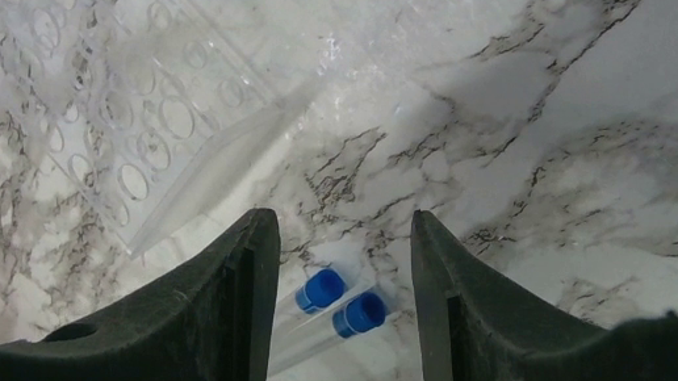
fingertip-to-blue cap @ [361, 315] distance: 7 centimetres
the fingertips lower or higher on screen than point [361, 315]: higher
